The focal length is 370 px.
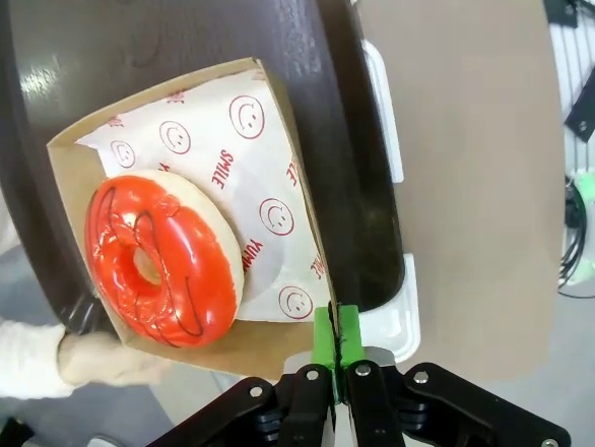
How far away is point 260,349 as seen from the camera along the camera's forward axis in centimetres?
18.6

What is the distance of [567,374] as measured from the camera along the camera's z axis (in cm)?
148.9

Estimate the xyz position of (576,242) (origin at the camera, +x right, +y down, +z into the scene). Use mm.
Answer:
(528, 36, 558)

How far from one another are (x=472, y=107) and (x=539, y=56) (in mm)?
125

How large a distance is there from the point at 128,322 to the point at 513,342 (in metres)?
0.591

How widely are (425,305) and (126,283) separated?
453 mm

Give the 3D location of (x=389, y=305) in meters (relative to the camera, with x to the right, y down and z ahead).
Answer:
(0.132, 0.118, 0.511)

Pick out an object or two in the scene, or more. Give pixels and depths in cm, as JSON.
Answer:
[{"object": "cardboard tray", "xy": [239, 353], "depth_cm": 18.8}]

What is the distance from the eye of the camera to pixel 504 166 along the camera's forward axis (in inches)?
16.80

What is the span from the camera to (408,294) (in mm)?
477

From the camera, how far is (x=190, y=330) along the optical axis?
0.517 ft

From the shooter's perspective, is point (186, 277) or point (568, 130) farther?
point (568, 130)

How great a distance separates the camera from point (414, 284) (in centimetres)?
47.1

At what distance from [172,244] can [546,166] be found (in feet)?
1.591

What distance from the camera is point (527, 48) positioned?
1.203 feet

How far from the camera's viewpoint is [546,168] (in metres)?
0.419

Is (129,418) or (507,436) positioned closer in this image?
(507,436)

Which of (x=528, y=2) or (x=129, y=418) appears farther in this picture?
(x=129, y=418)
